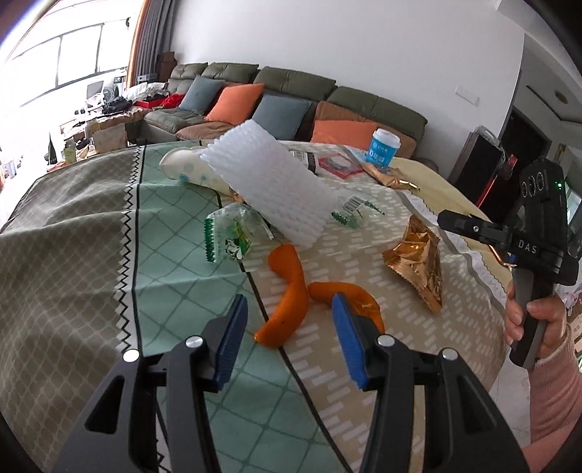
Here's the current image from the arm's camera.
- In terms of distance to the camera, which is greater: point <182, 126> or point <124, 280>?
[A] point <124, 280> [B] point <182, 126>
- B
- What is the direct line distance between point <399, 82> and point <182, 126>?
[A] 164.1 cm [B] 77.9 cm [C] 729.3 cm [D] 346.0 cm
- A
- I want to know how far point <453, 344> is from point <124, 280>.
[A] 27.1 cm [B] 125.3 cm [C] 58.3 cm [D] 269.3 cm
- A
